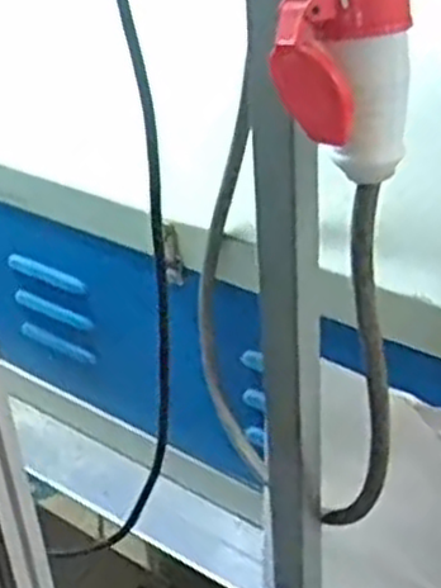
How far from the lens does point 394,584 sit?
32.43 inches

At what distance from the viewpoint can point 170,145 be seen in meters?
0.752

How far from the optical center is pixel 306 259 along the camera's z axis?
58.5cm

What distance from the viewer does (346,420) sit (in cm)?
74.4

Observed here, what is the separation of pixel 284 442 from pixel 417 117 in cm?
27.5

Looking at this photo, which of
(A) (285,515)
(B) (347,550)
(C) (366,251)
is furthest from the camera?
(B) (347,550)

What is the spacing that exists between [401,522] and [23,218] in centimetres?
48.3

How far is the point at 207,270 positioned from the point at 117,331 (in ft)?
0.626

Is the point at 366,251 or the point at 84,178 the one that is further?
the point at 84,178

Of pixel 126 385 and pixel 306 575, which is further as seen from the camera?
pixel 126 385

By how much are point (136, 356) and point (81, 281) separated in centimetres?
9.9

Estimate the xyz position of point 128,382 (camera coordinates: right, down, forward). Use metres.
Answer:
(-0.101, 0.096, 0.989)

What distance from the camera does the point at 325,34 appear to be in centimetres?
43.0

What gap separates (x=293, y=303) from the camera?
1.925 ft

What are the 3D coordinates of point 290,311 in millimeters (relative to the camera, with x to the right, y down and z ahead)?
(46, 11, 591)

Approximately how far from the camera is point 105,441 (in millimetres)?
1076

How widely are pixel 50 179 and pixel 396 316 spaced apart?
1.197 ft

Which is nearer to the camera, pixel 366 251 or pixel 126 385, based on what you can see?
pixel 366 251

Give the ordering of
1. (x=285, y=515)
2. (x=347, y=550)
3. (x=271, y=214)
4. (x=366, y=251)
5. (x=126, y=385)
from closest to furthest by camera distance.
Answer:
(x=366, y=251) < (x=271, y=214) < (x=285, y=515) < (x=347, y=550) < (x=126, y=385)

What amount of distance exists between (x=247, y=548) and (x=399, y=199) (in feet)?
1.538

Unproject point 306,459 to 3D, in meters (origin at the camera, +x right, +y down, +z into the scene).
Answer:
(0.063, 0.121, 0.665)

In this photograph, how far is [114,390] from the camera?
1.014m

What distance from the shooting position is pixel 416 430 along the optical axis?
730 millimetres
